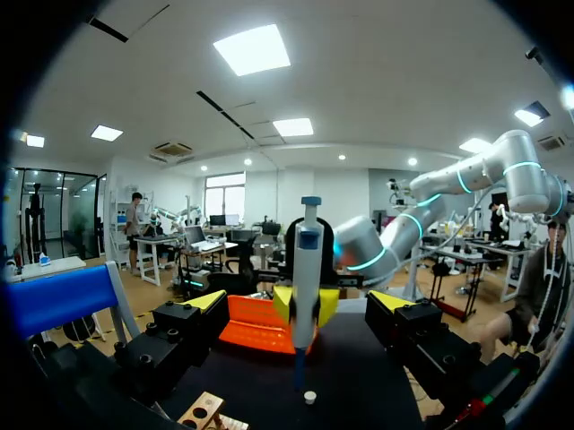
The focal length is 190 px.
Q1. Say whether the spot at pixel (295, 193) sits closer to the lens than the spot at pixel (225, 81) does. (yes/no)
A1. no

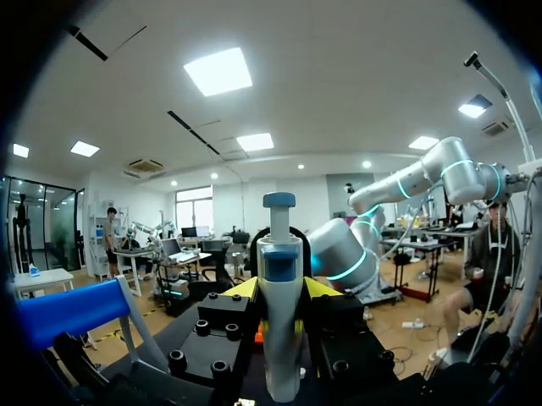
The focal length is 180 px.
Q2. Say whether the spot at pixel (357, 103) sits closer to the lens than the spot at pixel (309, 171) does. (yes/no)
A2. yes

